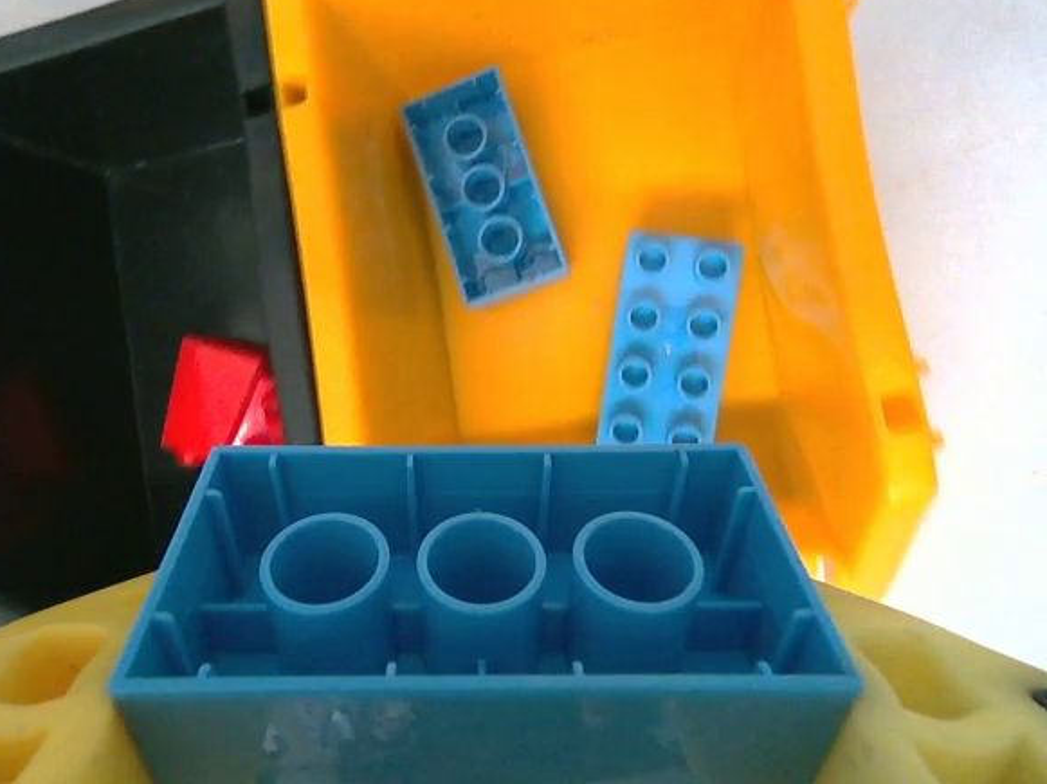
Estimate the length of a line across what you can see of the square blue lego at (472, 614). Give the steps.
Real span ~ 6.6 cm
Endpoints: (141, 614), (828, 614)
Apparent span = 828 - 141 = 687 px
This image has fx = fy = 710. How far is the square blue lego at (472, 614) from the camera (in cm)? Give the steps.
Depth = focal length * real span / apparent span = 710 * 6.6 / 687 = 6.8 cm
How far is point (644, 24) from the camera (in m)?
0.205
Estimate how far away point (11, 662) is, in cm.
6.6
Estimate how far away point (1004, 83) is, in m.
0.195
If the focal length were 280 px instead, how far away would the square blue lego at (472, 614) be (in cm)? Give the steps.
Depth = focal length * real span / apparent span = 280 * 6.6 / 687 = 2.7 cm
